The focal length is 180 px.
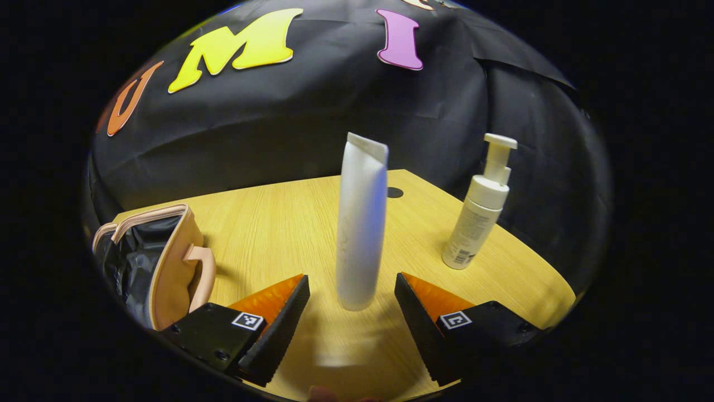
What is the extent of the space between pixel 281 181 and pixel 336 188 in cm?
15.1

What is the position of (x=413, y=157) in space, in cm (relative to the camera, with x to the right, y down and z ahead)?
(17.8, -16.5, 51.1)

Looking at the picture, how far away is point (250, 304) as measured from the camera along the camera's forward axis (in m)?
0.082

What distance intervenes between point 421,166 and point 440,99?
0.891 ft

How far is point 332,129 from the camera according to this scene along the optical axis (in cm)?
39.1

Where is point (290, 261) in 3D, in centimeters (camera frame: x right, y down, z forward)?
(-8.1, 7.9, 20.2)

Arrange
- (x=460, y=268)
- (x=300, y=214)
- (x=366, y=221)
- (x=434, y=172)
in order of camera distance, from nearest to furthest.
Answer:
1. (x=366, y=221)
2. (x=460, y=268)
3. (x=300, y=214)
4. (x=434, y=172)

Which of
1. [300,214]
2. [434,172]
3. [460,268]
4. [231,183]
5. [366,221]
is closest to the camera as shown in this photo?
[366,221]

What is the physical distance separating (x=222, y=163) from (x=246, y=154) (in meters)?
0.069

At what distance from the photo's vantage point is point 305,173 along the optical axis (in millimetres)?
433

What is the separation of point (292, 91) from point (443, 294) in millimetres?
453

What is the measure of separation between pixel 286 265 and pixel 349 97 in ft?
1.355

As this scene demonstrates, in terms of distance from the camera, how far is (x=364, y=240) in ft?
0.341

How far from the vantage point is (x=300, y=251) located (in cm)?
21.8

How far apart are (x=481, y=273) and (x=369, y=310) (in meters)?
0.153

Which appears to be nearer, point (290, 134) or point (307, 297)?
point (307, 297)

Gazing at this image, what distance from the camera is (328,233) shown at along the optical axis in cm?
25.5

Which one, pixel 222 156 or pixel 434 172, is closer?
pixel 222 156

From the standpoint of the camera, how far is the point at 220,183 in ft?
1.166

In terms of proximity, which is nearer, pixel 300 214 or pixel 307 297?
pixel 307 297

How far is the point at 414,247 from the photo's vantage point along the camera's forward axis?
228mm

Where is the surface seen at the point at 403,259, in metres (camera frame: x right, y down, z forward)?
(0.060, 0.077, 0.208)

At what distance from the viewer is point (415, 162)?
0.523 metres
